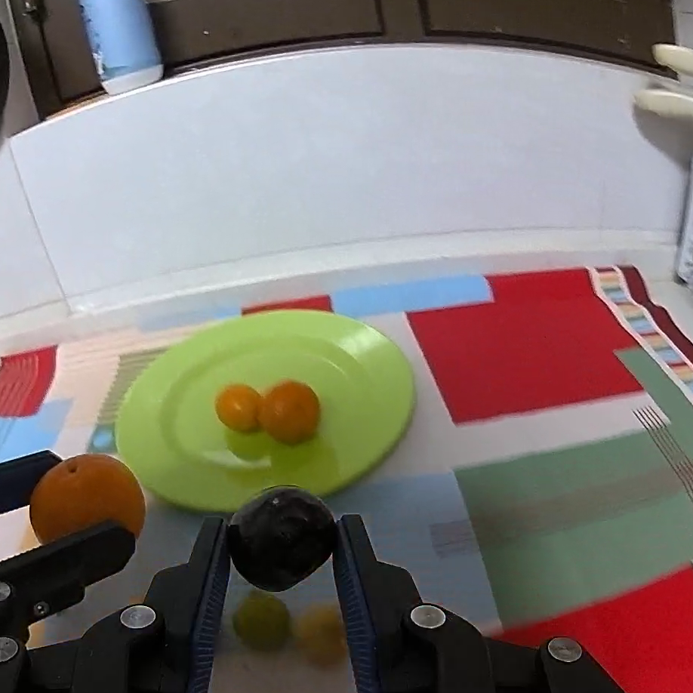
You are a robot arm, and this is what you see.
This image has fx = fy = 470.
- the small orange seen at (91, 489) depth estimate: 13.5 cm
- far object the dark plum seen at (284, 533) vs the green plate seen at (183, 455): the green plate
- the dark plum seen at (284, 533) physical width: 2.8 cm
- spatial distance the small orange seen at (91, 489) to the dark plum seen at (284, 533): 6.5 cm
